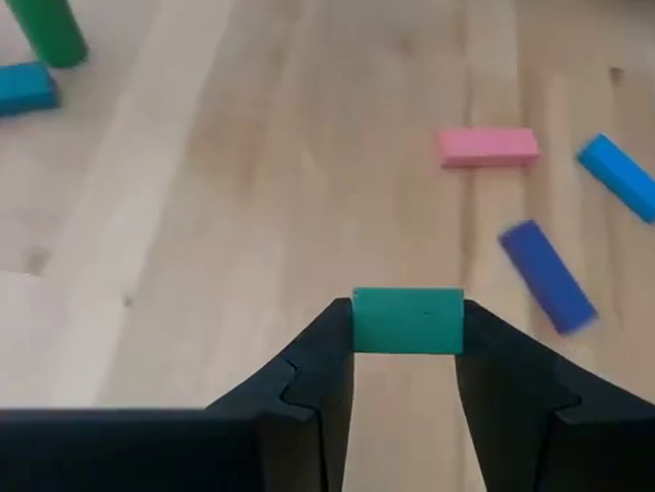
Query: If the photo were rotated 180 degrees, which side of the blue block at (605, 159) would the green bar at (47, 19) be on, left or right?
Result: right
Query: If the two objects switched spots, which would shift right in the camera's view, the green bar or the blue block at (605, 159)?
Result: the green bar
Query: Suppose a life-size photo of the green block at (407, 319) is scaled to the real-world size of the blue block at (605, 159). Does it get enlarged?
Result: yes
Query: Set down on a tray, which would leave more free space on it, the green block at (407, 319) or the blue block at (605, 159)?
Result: the green block
